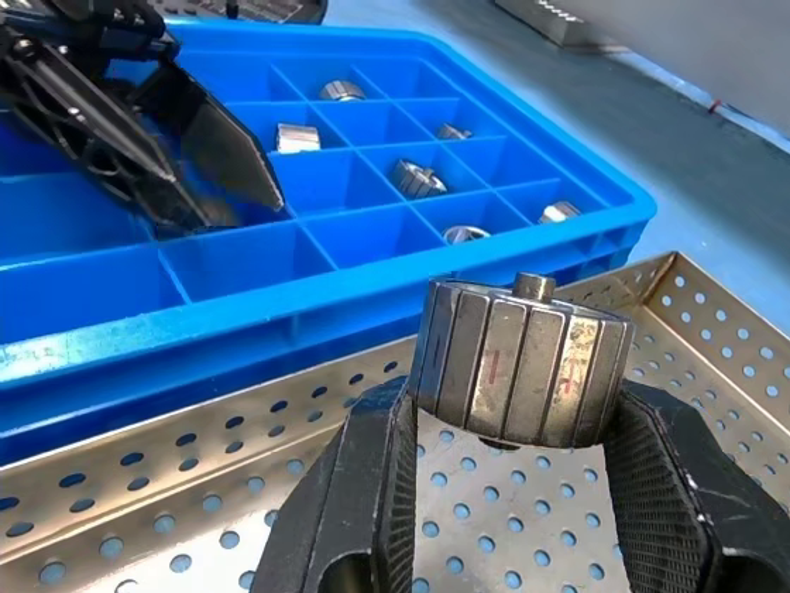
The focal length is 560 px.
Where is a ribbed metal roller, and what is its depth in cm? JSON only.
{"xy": [522, 367], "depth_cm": 8.3}
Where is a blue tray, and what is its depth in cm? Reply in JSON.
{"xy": [127, 328], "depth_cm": 14.3}
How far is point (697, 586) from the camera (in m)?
0.061
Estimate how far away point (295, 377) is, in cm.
17.6
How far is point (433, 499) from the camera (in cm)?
20.0
